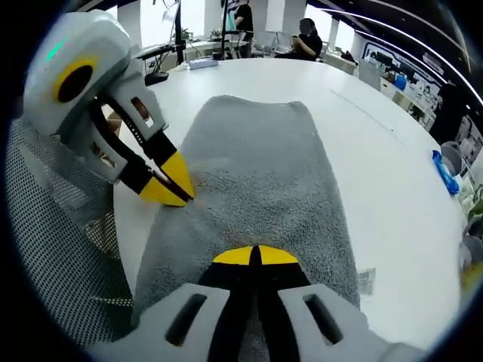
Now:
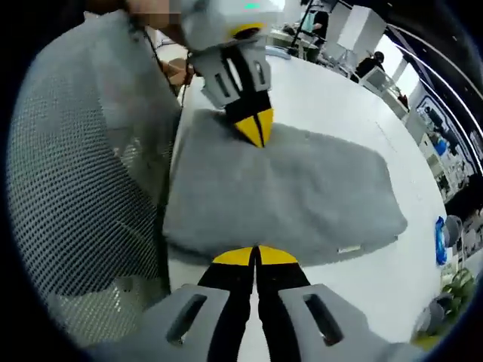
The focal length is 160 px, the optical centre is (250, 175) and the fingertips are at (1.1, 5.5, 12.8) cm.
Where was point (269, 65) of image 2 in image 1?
[153, 95]
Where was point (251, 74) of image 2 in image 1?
[132, 119]
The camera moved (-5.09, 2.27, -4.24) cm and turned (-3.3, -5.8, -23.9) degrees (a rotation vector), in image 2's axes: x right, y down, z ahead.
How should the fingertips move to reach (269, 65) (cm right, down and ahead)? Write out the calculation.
Match in image 1: (153, 95)
Lens distortion: too large to triangulate
Estimated depth ≈ 14.6 cm
Right of the camera ≈ 2.1 cm
Down from the camera ≈ -12.2 cm
Offset = (right, down, depth) - fingertips = (2.1, -12.2, 14.6) - (1.1, 5.5, 12.8) = (1.0, -17.7, 1.8) cm
Between the fingers? no
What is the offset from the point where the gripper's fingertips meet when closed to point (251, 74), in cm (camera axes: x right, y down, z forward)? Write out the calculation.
Match in image 1: (132, 119)
Lens distortion: too large to triangulate
Estimated depth ≈ 14.4 cm
Right of the camera ≈ 0.1 cm
Down from the camera ≈ -10.7 cm
Offset = (right, down, depth) - fingertips = (0.1, -10.7, 14.4) - (1.1, 5.5, 12.8) = (-1.0, -16.2, 1.6) cm
Between the fingers? no
